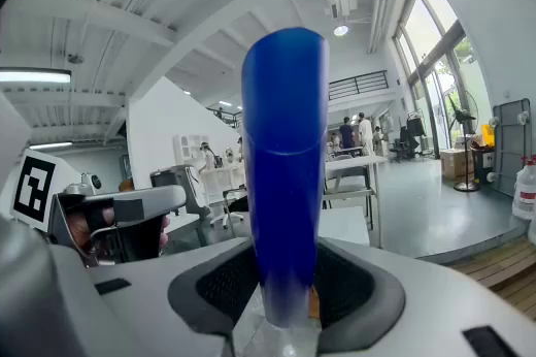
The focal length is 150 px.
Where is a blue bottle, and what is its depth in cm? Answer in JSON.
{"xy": [285, 67], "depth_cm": 4.8}
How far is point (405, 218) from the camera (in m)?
1.48
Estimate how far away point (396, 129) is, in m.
4.96
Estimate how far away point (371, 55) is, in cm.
496.7
